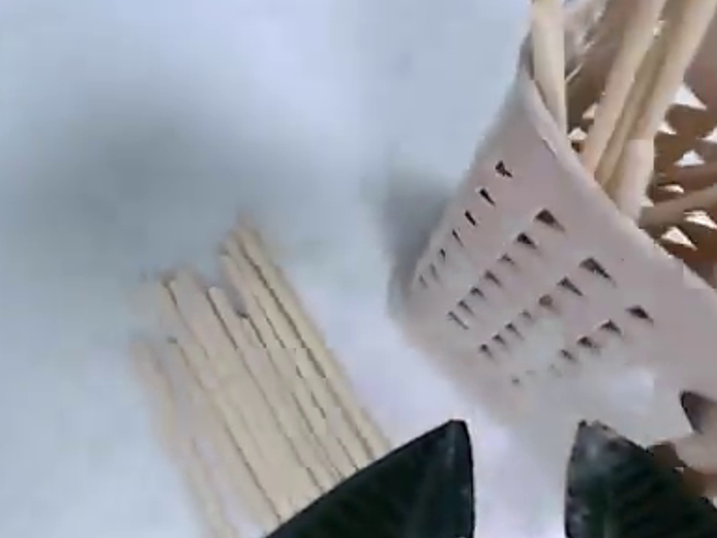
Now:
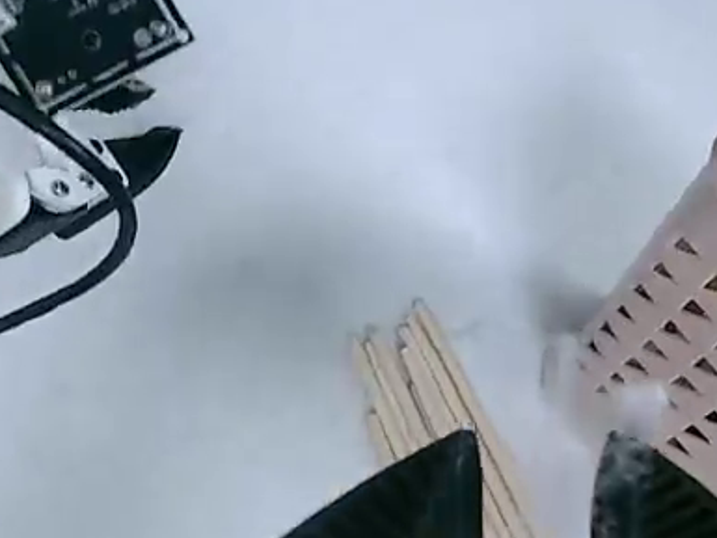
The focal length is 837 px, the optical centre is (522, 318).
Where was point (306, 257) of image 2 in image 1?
[91, 174]
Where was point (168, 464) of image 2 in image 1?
out of view
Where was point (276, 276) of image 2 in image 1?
[54, 201]
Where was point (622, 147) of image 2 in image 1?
[479, 11]
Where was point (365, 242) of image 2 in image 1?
[166, 150]
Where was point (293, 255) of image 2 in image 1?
[74, 173]
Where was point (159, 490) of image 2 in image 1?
out of view
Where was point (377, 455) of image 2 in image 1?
[198, 405]
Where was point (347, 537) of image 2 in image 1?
on the gripper
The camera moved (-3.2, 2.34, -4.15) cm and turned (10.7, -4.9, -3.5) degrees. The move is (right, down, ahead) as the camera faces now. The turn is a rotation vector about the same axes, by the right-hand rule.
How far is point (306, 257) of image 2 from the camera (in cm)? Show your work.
In image 1: (91, 174)
Lens distortion: small
With the camera's turn undone = (91, 174) rotated by (-10.7, 4.9, 3.5) degrees = (189, 312)
Shift in x = 189 - 306 = -117 px
Pixels from centre = 189 - 522 = -333 px
Depth = (focal length × move right - pixels from centre × move ahead) / shift = (837 × (-3.2) - (-333) × (-4.15)) / (-117) = (-2678.4 - 1381.95) / (-117) = -4060.35 / (-117) = 34.7 cm
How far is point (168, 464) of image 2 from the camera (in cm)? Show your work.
In image 1: out of view, so can't triangulate
Depth ≈ 29.8 cm
